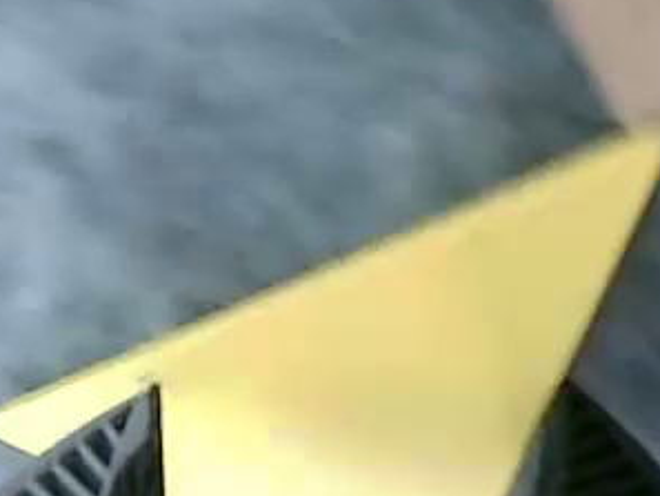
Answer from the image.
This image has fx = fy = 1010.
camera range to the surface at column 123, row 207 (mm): 149
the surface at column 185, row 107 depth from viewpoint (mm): 145
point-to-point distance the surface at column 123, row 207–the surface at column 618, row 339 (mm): 74
